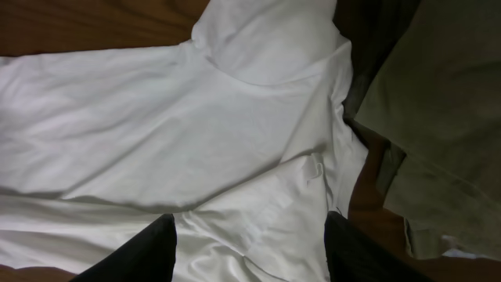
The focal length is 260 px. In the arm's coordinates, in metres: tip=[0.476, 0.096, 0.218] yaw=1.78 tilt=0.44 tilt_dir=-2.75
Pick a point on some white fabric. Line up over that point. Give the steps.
White fabric: at (150, 131)
Where the gripper would land: (264, 168)
Gap right in the image: about -0.149 m
Gap up in the image: about 0.045 m
Image right, in the arm's axes = (cos(yaw), sin(yaw)) = (cos(1.78), sin(1.78)) = (-0.208, 0.978)
Image up, in the arm's axes = (-sin(yaw), cos(yaw)) = (-0.978, -0.208)
Move = gap right * image right + gap up * image up = -0.149 * (-0.208, 0.978) + 0.045 * (-0.978, -0.208) = (-0.013, -0.155) m
Goal = tip + move = (0.476, 0.096) + (-0.013, -0.155) = (0.463, -0.059) m
Length of the move = sqrt((-0.013)^2 + (-0.155)^2) = 0.156 m
Lined up before moving (within 0.02 m)? 0.156 >= 0.02, so no
